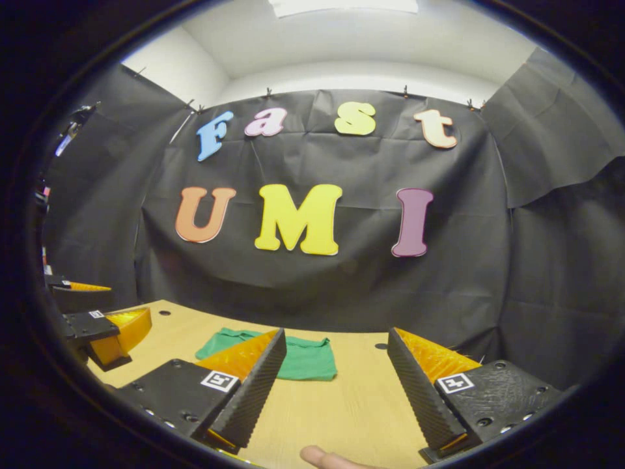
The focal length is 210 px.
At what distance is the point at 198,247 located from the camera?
2.734 feet

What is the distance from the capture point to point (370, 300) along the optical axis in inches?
29.75

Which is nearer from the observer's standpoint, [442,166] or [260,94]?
[442,166]

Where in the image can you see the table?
(338,410)

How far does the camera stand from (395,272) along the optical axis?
738mm

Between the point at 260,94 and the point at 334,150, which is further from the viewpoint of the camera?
the point at 260,94

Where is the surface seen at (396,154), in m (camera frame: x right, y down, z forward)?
(0.354, -0.403, 0.785)

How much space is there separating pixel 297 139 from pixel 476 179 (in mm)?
849

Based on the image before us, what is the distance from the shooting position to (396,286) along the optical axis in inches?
28.87

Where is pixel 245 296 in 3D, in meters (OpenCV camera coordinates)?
(-0.292, 0.293, 0.811)

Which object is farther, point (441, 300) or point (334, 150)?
point (334, 150)

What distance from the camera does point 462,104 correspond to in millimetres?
717

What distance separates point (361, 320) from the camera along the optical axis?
0.760 metres

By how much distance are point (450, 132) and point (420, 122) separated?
16.0cm

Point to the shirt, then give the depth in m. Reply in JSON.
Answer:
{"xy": [302, 357], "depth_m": 0.511}

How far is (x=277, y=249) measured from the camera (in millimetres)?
827

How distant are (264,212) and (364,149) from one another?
1.745ft

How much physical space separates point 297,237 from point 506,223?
891mm

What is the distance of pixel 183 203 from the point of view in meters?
0.876
